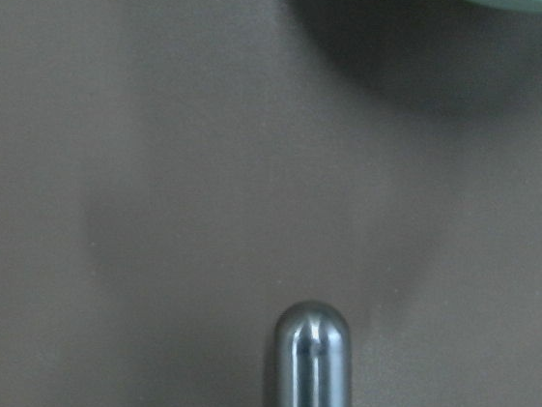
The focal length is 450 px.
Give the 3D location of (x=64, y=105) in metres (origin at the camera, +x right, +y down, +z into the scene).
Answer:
(-0.076, -0.036, 0.165)

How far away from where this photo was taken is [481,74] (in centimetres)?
16.0

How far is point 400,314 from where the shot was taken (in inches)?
6.74

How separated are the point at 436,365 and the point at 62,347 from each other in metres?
0.146

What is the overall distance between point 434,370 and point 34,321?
0.515 ft

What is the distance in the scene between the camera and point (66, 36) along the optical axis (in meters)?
0.162

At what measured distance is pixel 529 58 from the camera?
0.158 meters

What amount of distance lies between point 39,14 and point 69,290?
4.05 inches

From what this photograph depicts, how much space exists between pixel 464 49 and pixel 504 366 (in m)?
0.121

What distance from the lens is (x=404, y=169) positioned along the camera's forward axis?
0.164 metres

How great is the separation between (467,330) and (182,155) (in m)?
0.127

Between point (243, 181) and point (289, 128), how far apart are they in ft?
0.085

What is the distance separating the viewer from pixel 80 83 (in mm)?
164

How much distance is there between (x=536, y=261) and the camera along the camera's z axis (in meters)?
0.167

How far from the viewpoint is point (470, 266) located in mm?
168

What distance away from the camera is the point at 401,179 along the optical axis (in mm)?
165

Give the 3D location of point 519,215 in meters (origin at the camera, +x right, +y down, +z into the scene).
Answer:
(0.092, 0.004, 0.165)

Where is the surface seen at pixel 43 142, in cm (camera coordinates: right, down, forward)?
(-8.5, -2.3, 16.7)
